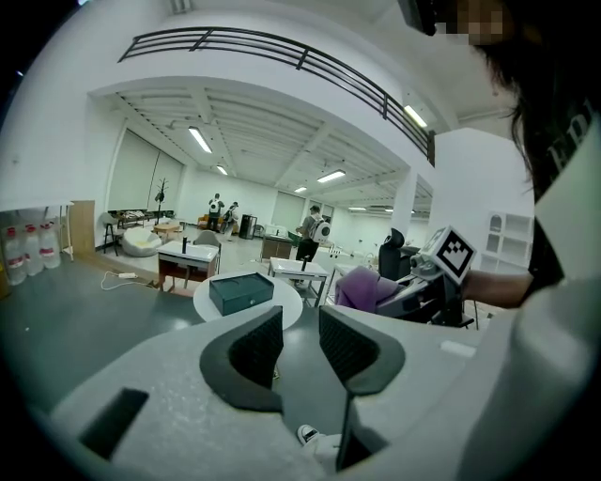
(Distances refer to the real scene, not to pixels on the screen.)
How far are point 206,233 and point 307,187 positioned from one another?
140.22 inches

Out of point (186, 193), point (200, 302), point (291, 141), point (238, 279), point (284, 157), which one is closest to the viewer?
point (200, 302)

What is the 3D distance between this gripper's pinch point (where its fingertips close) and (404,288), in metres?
0.187

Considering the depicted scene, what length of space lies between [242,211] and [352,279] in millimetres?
5547

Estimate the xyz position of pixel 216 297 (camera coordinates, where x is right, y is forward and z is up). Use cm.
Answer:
(-32.6, 47.2, -23.0)

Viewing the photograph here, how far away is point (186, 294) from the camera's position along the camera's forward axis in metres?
1.471

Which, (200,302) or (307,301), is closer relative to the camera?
(200,302)

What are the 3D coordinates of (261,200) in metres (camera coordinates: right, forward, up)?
(-1.525, 5.192, 1.405)

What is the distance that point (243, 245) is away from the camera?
15.473 ft

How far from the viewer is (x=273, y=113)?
1830 mm

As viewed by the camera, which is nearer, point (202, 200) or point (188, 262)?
point (188, 262)

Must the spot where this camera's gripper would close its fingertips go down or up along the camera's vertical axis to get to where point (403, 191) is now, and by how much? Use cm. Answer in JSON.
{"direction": "up", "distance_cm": 84.6}

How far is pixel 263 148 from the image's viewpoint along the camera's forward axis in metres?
3.185

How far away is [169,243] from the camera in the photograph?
129.1 cm

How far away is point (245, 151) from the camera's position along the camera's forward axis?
3.482 m

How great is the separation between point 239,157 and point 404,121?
173.60 inches

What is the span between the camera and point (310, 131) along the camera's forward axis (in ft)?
7.173

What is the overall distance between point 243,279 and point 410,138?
11.423 feet

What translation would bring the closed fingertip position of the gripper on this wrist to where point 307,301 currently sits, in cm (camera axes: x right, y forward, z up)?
(7.0, 166.3, -78.7)

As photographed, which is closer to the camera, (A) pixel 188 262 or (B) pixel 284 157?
(A) pixel 188 262

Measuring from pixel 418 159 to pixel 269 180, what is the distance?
450.6cm

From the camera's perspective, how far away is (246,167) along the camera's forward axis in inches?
185.49

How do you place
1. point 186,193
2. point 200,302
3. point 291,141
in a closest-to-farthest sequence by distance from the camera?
point 200,302 < point 291,141 < point 186,193

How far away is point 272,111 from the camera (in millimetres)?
1780

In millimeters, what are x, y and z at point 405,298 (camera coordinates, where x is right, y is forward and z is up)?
(154, 175, -91)

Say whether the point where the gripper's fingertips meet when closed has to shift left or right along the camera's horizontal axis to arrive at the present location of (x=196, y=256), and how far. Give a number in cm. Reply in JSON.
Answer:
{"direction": "left", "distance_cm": 106.8}

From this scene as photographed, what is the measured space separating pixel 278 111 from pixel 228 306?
2592mm
